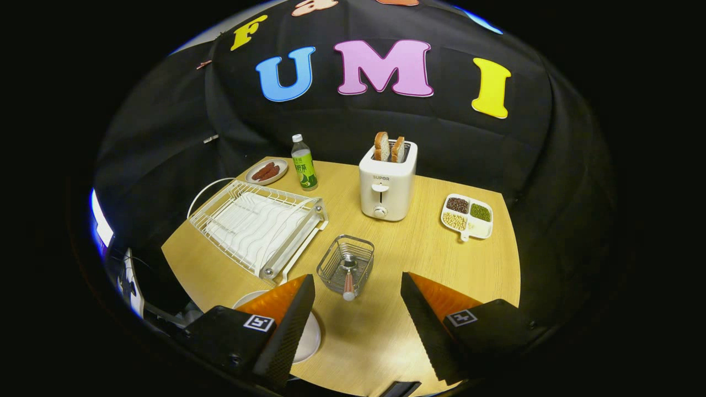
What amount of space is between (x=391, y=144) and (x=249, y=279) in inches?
22.21

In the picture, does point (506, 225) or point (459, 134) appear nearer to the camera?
point (506, 225)

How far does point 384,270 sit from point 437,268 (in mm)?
111

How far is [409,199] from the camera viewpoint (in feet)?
1.40

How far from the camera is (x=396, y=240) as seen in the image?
1.299 feet

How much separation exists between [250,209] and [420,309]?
574 millimetres

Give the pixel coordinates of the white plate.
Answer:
(311,336)

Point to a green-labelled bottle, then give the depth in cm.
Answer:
(304,164), 51.7 cm

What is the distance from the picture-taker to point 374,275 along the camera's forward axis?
331 mm

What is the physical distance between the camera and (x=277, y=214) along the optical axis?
1.582 ft

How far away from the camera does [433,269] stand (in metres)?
0.32

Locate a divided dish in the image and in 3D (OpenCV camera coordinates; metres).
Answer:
[466,217], at (0.277, 0.035, 0.400)

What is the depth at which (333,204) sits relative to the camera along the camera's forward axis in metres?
0.52

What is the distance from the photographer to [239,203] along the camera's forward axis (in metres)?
0.55

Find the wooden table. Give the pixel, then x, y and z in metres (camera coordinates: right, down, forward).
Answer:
(419,259), at (0.128, 0.129, 0.347)

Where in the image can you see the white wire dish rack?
(258, 227)

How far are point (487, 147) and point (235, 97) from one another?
1286 millimetres

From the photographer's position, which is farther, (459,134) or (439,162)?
(439,162)

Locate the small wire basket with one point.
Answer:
(346, 264)

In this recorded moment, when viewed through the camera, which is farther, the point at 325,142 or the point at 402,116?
the point at 325,142

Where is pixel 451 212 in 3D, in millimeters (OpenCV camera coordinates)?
(243, 21, 425)

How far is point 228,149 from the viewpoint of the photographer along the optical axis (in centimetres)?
90.0

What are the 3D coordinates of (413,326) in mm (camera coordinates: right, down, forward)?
(95, 237, 232)
